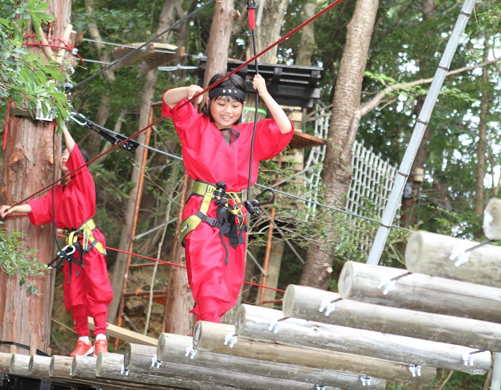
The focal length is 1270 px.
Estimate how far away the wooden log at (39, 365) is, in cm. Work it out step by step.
Endpoints: (39, 355), (39, 378)
True span ≈ 14.3 cm
Apparent span = 378 - 355 = 23 px
Distance = focal length × true span / apparent span = 1270 × 14.3 / 23 = 789.6 cm
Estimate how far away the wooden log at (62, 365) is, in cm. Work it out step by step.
Endpoints: (49, 366), (71, 366)
True span ≈ 13.0 cm
Apparent span = 71 - 49 = 22 px
Distance = focal length × true span / apparent span = 1270 × 13.0 / 22 = 750.5 cm
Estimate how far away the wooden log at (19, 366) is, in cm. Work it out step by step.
Endpoints: (21, 354), (18, 375)
True span ≈ 13.6 cm
Apparent span = √((21 - 18)² + (375 - 354)²) = 21 px
Distance = focal length × true span / apparent span = 1270 × 13.6 / 21 = 822.5 cm
